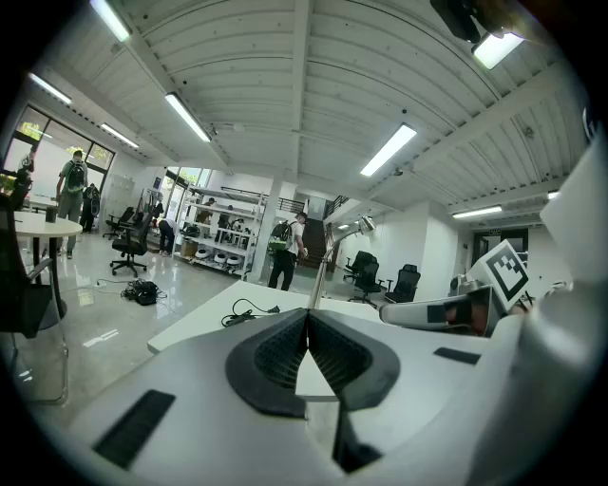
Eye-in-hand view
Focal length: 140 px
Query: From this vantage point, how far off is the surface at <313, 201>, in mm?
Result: roughly 4755 millimeters
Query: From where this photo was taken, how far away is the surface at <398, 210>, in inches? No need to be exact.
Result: roughly 139 inches
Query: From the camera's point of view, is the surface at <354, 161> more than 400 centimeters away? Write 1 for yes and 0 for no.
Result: 0
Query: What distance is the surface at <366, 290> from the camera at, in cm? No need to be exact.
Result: roughly 284 centimeters
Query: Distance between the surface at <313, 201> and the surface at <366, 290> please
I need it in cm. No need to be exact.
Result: roughly 325 centimeters
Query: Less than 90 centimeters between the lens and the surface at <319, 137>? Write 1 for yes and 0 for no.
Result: 0
